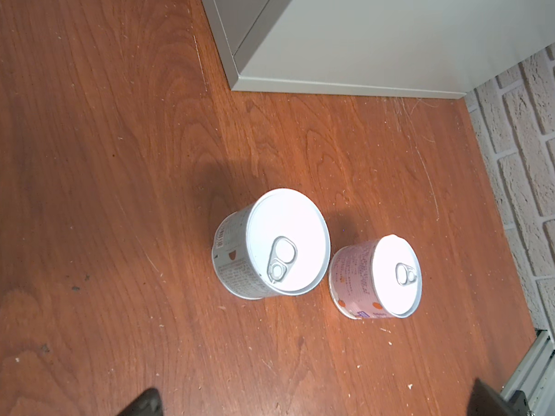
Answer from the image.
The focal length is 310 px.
**Straight-line distance, gripper fingertips to the pink-labelled can at (x=375, y=283)?**
Around 19.3 cm

